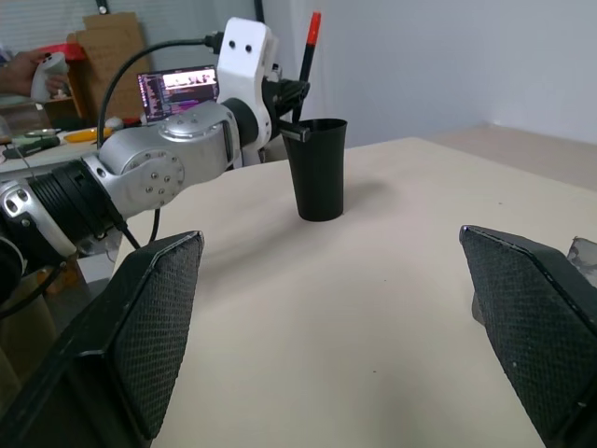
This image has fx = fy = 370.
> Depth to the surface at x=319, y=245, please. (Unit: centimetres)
About 39.8 centimetres.
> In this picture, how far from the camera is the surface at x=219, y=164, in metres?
About 0.317 metres.
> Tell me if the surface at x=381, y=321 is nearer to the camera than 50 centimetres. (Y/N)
Y.
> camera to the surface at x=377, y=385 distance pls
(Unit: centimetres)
About 22.8 centimetres.
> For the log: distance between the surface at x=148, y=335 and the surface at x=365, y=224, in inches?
About 15.0 inches.
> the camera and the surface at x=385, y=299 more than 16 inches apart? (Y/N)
N.
